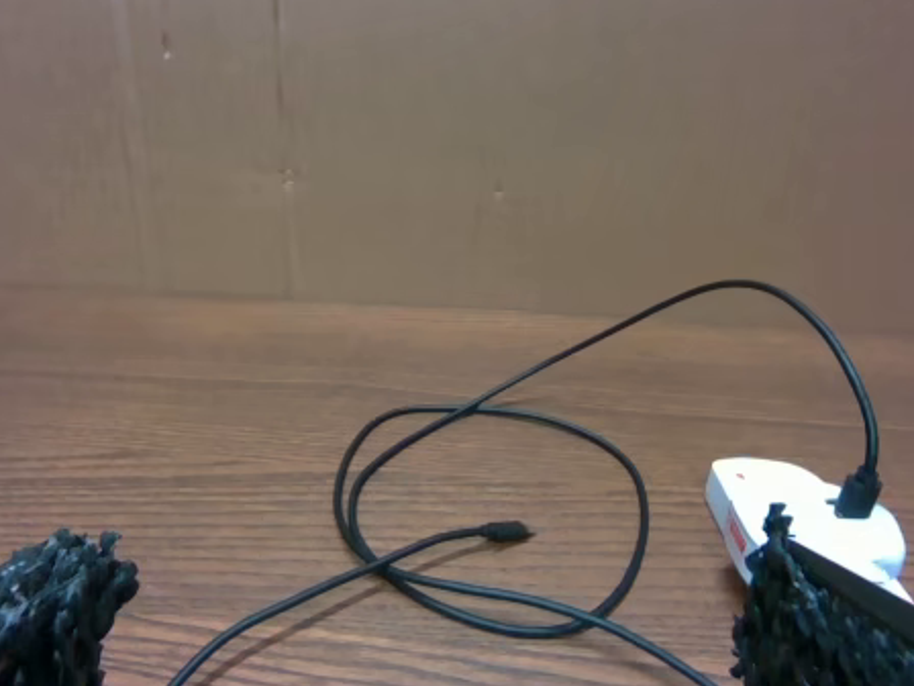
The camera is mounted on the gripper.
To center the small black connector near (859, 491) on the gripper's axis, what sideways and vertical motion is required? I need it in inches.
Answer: right by 7.3 in, then down by 4.5 in
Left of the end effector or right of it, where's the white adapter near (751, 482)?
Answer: right
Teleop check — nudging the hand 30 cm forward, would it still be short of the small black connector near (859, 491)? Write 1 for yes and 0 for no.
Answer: 0
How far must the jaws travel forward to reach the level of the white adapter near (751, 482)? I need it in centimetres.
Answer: 22.1 cm
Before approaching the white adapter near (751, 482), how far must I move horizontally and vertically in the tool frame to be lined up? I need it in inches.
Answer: right by 6.7 in, then down by 6.1 in
